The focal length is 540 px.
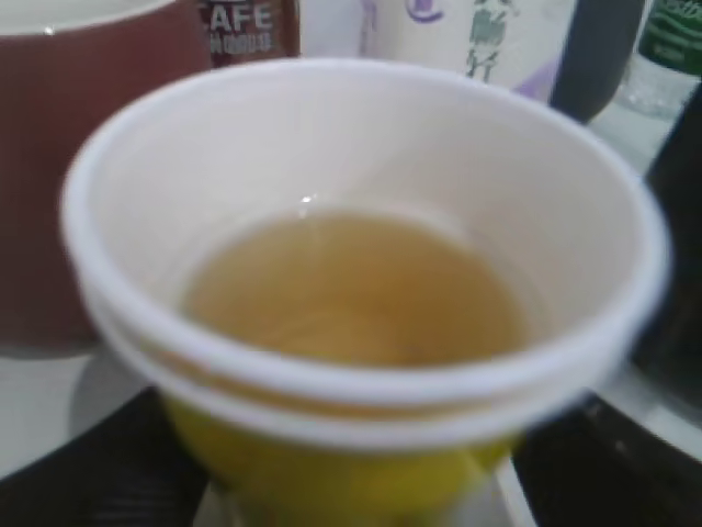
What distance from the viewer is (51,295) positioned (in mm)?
128

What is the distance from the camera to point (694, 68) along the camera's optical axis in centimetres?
27.7

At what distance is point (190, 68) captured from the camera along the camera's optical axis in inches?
4.98

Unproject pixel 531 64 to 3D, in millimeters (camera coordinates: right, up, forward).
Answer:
(50, 51, 152)

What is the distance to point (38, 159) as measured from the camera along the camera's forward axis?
0.11 m

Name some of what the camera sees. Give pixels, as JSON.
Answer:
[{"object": "cup", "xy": [363, 296]}]

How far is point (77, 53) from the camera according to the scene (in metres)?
0.10

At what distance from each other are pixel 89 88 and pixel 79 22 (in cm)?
1.2

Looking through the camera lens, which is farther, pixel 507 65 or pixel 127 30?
pixel 507 65

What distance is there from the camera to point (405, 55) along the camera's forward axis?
147 mm

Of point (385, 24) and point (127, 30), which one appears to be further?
point (385, 24)

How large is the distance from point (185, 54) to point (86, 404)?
8.8cm

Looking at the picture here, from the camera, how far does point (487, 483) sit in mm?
123

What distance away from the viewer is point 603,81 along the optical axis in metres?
0.26

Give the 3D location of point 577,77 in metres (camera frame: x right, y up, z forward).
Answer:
(0.104, 0.077, 0.250)

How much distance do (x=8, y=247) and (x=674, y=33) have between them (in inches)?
12.01

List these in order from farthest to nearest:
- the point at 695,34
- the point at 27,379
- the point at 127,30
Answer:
the point at 695,34, the point at 27,379, the point at 127,30

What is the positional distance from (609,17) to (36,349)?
0.818 ft
